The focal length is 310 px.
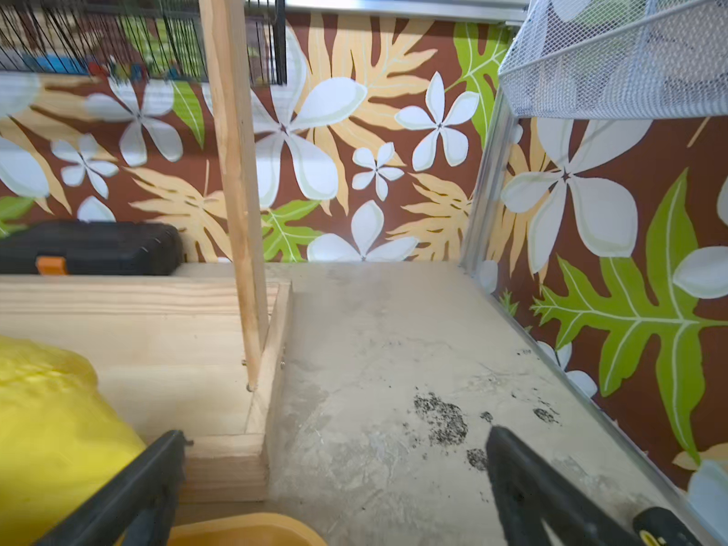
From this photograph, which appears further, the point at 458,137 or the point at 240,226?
the point at 458,137

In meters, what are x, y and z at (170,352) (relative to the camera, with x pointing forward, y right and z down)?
(0.335, -0.225, 0.087)

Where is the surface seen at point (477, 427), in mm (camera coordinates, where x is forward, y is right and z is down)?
(306, 107, 137)

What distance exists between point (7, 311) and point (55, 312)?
6.2 cm

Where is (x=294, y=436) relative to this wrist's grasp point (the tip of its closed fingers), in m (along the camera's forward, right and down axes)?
(0.177, -0.055, 0.088)

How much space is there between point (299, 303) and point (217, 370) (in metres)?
0.16

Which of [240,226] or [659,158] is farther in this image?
[659,158]

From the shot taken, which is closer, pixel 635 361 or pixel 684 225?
pixel 684 225

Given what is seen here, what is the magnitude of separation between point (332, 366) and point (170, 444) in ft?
0.90

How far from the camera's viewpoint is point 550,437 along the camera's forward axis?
0.30 m

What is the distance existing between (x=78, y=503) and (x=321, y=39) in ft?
1.79

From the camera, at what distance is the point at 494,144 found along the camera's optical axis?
567 millimetres

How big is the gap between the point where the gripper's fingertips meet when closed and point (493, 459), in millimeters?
47

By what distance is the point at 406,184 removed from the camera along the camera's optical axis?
0.59 metres

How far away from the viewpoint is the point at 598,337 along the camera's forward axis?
0.41m

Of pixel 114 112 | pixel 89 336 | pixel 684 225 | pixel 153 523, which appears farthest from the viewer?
pixel 114 112

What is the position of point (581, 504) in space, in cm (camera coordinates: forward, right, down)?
(7.0, 4.6, 4.6)

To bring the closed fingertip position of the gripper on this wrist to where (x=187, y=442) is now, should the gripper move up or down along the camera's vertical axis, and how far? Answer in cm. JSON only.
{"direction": "down", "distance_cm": 5.8}

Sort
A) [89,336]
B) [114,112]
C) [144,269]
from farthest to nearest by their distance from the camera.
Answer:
[114,112] > [144,269] > [89,336]

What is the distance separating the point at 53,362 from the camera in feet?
0.48

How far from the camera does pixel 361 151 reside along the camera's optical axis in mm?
548

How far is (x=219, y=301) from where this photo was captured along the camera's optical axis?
39.4 centimetres

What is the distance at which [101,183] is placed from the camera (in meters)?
0.49

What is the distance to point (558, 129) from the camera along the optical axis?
463 mm

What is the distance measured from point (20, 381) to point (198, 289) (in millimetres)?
268

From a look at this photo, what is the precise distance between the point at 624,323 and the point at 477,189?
0.32 metres

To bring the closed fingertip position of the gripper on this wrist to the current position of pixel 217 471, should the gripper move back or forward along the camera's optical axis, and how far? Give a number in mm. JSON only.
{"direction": "forward", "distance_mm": 110}
